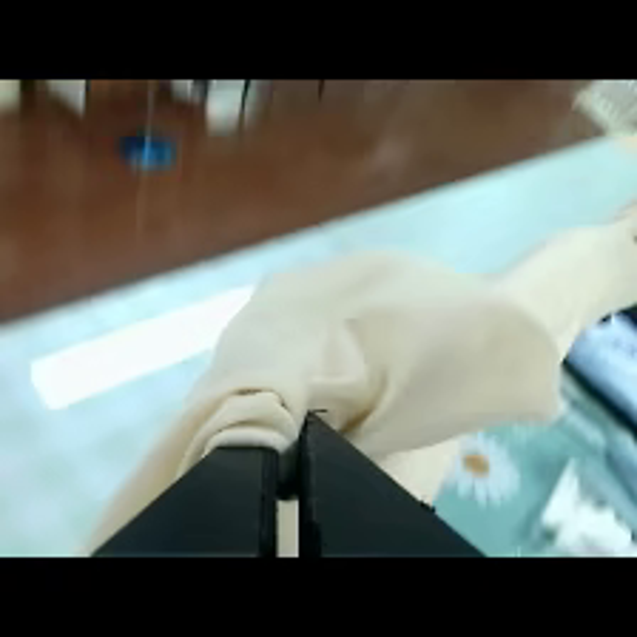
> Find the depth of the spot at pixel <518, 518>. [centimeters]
Around 85.0 centimetres.
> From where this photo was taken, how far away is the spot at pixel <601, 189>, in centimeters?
164.0 centimetres or so.
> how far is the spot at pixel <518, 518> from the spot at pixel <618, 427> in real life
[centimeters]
26.9 centimetres or so.
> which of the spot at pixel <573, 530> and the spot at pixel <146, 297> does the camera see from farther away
Farther: the spot at pixel <146, 297>
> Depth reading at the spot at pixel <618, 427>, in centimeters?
The camera is 100.8 centimetres from the spot at pixel <618, 427>.
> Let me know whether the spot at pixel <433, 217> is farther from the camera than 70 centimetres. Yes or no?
Yes
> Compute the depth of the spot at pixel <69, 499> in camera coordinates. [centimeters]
Its depth is about 72.2 centimetres.
